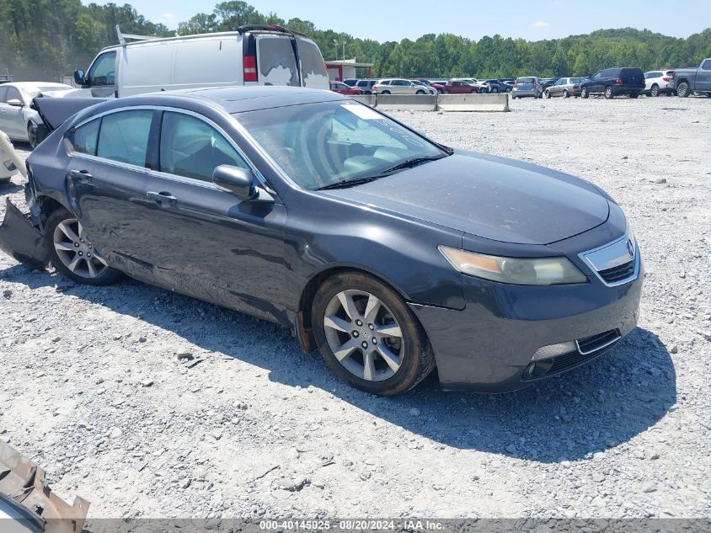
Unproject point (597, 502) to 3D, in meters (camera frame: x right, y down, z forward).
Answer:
(1.06, 1.04, 2.61)

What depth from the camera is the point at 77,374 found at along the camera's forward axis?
12.7 ft

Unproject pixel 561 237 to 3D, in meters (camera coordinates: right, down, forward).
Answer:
(1.10, -0.15, 3.17)

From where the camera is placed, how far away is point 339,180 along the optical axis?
3.76 meters

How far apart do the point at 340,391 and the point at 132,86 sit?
9646 millimetres

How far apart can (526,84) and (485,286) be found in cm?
3967

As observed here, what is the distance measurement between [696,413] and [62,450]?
3.37m

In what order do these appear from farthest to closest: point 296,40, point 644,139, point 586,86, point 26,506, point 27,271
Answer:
point 586,86 → point 644,139 → point 296,40 → point 27,271 → point 26,506

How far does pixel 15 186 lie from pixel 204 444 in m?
8.04

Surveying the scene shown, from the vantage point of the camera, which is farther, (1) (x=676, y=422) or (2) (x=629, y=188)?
(2) (x=629, y=188)

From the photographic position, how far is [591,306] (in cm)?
303

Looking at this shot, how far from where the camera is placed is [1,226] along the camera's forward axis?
549 centimetres

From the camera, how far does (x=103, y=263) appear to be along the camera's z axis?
502cm

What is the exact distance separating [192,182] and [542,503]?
2.90 metres

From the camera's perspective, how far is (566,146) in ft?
42.6

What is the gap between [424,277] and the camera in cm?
304

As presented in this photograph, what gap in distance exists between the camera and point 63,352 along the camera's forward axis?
4.15 meters

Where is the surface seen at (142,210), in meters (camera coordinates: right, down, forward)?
(-1.54, -0.40, 4.31)

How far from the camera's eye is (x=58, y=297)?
510cm

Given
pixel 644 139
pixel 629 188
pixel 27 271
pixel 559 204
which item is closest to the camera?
pixel 559 204

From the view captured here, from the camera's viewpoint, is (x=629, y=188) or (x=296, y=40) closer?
(x=629, y=188)

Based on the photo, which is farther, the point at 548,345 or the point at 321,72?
the point at 321,72

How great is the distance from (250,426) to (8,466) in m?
1.24
